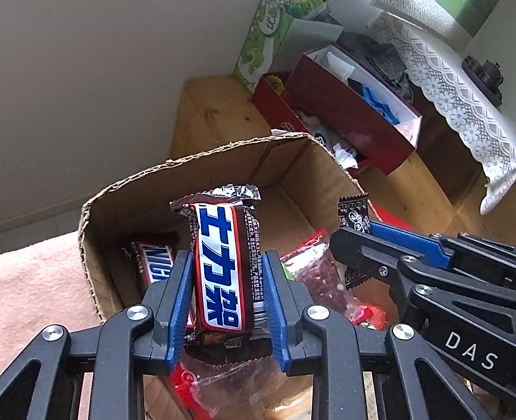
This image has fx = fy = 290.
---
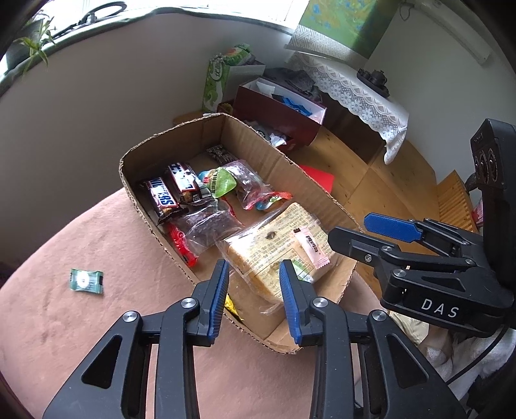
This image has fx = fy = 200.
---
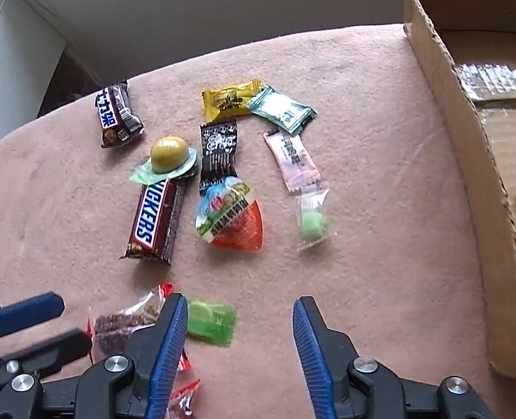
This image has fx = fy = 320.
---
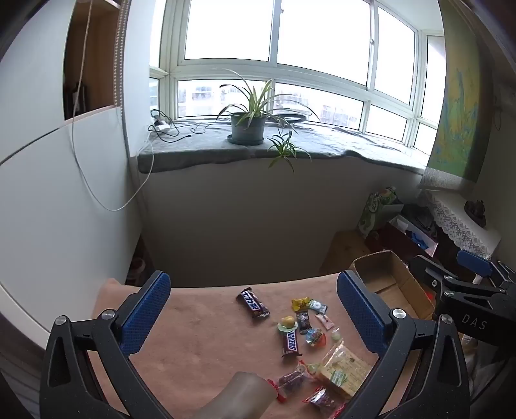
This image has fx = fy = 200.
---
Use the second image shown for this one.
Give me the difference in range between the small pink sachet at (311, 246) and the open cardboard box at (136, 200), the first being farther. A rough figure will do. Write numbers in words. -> four centimetres
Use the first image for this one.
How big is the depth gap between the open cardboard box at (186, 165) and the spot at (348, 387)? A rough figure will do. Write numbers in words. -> ten centimetres
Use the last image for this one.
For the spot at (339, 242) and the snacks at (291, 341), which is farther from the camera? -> the spot at (339, 242)
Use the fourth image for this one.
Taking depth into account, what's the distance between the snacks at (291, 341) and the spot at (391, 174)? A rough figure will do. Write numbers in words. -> ninety-eight centimetres
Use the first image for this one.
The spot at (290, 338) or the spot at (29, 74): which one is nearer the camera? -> the spot at (290, 338)
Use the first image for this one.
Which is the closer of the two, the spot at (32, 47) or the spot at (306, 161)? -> the spot at (306, 161)
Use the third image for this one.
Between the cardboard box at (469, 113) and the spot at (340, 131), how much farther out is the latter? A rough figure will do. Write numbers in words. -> eight centimetres
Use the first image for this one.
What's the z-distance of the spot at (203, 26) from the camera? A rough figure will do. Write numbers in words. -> fifty-three centimetres
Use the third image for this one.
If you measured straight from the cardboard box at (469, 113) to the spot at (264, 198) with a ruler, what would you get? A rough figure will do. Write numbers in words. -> thirteen centimetres
